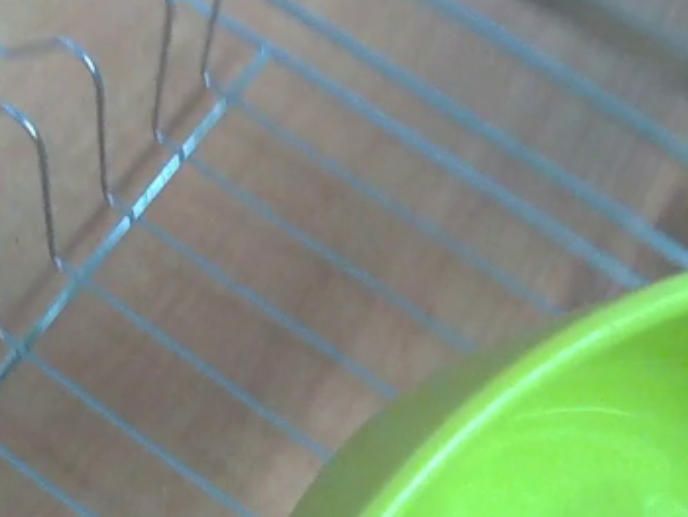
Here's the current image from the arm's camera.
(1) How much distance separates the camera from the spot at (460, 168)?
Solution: 0.329 metres
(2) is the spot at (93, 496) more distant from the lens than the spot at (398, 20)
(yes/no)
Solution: No
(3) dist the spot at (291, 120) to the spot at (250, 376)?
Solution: 0.109 metres
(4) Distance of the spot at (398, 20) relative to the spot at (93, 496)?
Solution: 0.237 metres
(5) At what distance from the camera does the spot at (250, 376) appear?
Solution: 0.281 metres
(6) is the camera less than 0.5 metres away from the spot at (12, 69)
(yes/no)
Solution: Yes
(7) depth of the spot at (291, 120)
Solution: 0.322 metres
